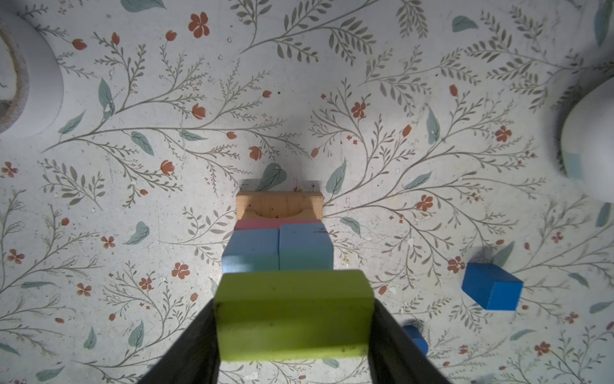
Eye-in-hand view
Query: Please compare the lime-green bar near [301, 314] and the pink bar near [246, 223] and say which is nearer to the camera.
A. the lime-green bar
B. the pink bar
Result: A
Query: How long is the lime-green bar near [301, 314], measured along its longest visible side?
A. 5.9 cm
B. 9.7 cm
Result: A
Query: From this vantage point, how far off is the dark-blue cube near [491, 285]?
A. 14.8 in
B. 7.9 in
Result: B
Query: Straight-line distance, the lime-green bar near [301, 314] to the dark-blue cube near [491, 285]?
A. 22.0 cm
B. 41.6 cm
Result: A
